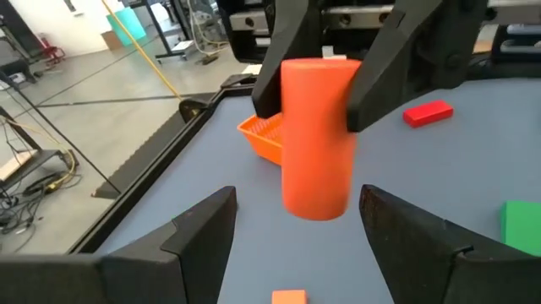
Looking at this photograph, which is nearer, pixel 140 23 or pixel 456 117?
pixel 456 117

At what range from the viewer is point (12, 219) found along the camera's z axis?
2.091 m

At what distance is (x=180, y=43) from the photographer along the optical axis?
4.484m

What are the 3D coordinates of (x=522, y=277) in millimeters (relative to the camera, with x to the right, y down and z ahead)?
(40, 20, 44)

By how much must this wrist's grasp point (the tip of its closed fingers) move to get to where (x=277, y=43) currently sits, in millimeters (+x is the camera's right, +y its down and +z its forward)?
(-8, -67, 8)

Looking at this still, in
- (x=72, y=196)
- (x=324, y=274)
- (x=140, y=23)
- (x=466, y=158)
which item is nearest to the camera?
(x=324, y=274)

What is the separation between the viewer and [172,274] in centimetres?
5.6

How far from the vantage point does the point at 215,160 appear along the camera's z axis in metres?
0.450

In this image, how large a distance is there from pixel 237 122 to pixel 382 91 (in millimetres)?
451

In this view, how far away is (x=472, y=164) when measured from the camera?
31.7 cm

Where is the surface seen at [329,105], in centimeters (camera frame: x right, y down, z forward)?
(1.9, -1.7, 9.3)

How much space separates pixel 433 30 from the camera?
11.3 centimetres

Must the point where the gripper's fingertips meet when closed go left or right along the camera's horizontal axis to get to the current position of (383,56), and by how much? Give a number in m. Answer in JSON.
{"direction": "right", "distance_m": 0.029}

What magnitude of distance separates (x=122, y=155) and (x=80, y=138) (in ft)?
3.047

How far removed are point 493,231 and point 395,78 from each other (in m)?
0.241

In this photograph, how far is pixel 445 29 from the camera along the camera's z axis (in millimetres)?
112

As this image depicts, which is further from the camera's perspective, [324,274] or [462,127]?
[462,127]

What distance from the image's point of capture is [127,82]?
159.74 inches

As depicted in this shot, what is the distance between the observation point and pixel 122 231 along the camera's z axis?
0.375 metres

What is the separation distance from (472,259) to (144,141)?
2748 millimetres

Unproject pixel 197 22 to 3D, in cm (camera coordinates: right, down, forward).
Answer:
(-120.7, -212.1, 435.4)

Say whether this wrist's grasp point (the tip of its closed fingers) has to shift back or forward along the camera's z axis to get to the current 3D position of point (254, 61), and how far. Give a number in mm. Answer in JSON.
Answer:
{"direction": "forward", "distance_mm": 90}

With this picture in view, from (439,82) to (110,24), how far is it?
254.37 inches

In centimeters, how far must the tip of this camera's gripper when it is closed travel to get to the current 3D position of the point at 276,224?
21.9

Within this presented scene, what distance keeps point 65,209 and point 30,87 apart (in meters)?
4.508

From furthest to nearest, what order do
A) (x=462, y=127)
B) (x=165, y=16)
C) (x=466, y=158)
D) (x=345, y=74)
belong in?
(x=165, y=16) → (x=462, y=127) → (x=466, y=158) → (x=345, y=74)

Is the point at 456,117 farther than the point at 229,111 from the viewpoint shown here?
No
